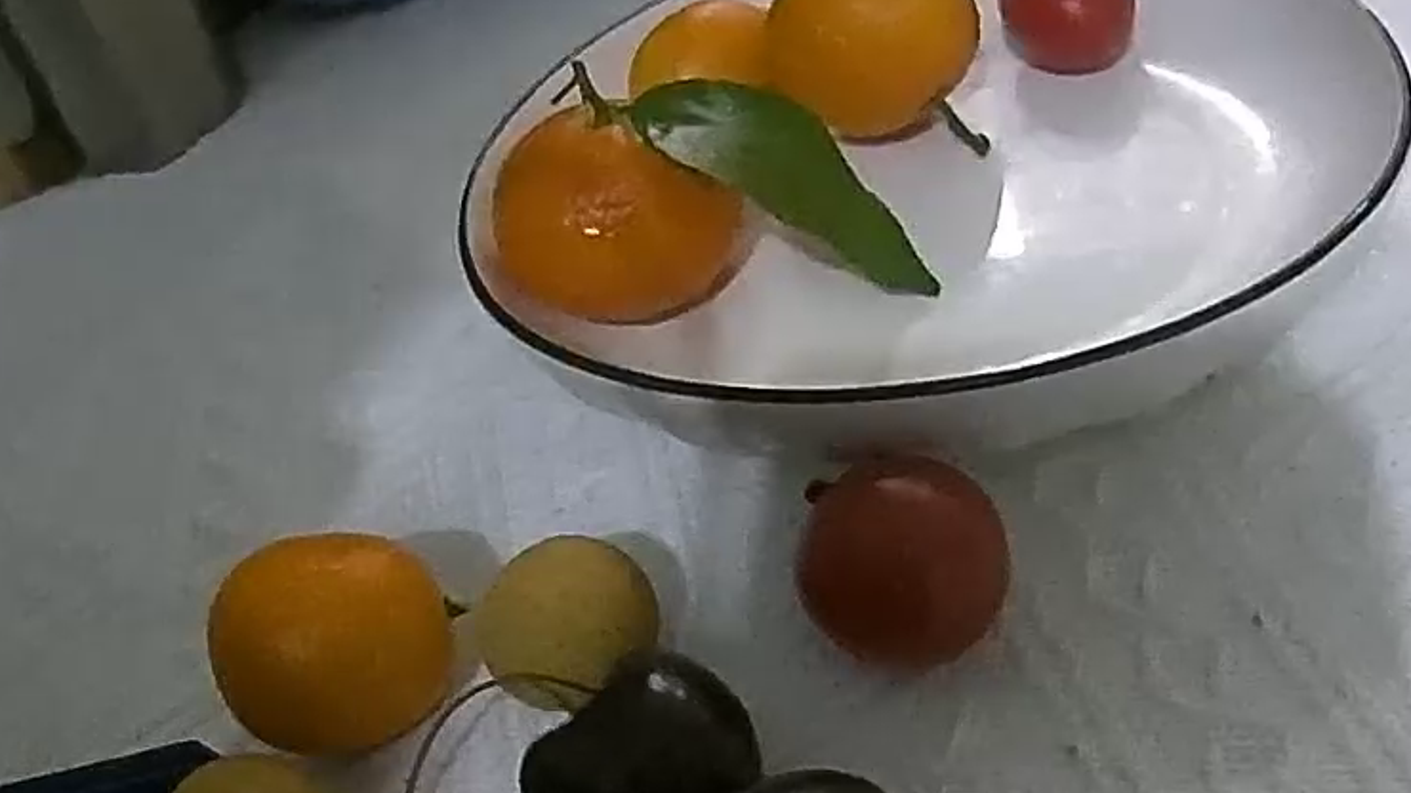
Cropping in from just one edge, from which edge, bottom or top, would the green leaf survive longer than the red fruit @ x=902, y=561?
bottom

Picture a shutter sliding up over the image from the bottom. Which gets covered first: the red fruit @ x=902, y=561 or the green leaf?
the red fruit

